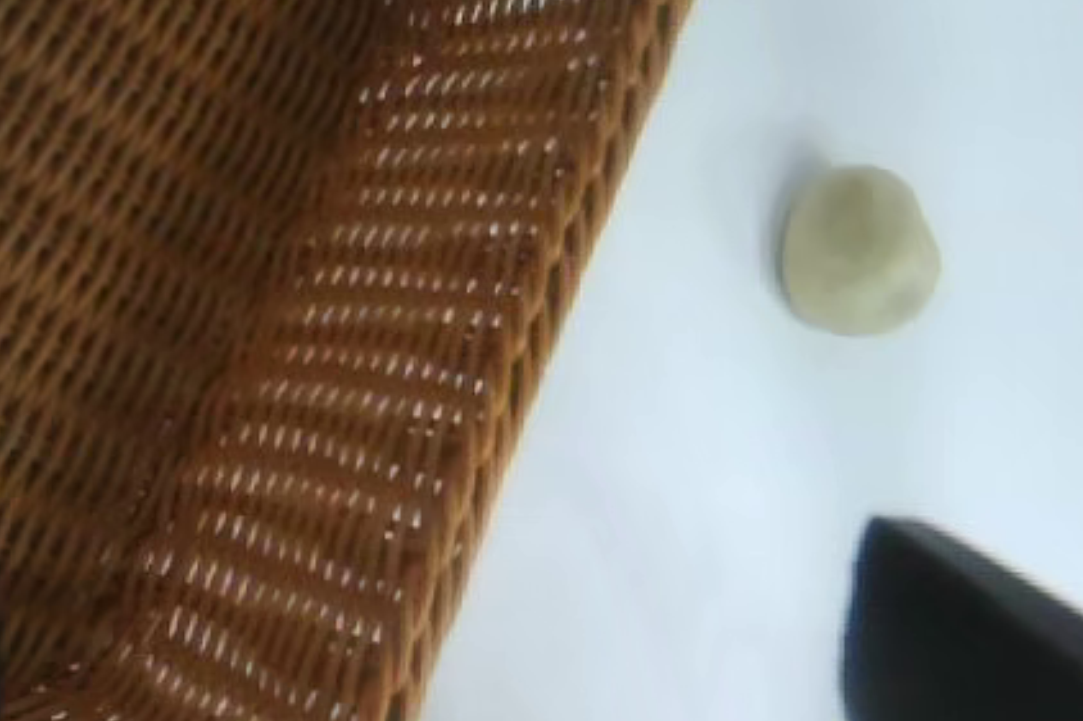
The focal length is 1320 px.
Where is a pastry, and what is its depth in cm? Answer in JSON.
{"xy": [858, 250], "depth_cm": 45.8}
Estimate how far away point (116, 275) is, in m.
0.303
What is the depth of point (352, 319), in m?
0.305
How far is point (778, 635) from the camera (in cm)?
47.2
